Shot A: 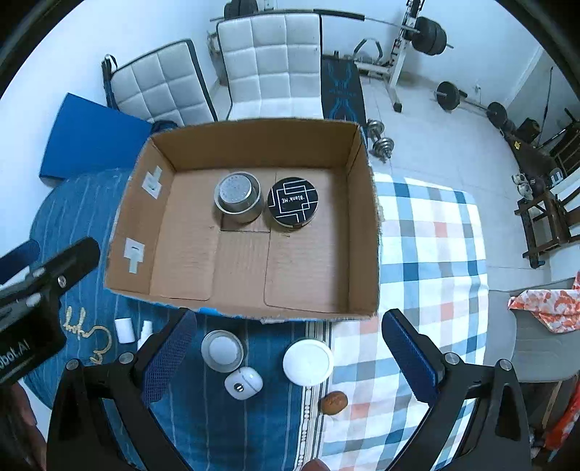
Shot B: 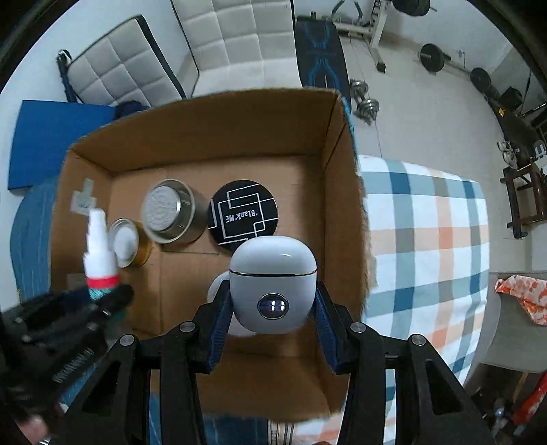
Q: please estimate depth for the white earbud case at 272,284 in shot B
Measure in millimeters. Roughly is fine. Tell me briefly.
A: The camera is 96 millimetres from the white earbud case at 272,284 in shot B.
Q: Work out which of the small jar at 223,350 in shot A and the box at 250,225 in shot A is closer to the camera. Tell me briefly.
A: I'd say the small jar.
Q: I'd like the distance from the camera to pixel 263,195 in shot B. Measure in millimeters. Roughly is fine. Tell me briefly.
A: Around 202 millimetres.
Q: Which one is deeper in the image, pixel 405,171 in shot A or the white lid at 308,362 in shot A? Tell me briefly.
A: Pixel 405,171 in shot A.
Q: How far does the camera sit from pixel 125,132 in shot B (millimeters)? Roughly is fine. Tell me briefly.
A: Maybe 167 millimetres.
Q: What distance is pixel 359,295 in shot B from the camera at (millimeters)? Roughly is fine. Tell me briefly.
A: That's 117 millimetres.
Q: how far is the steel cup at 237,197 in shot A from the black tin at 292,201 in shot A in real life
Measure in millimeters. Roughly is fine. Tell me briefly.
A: 77 millimetres
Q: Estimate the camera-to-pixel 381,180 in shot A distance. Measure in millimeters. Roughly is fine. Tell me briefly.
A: I'd estimate 354 millimetres.
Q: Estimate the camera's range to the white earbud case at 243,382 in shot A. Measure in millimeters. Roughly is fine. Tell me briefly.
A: Estimated at 264 millimetres.
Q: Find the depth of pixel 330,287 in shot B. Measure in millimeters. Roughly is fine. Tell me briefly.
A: Around 185 millimetres.
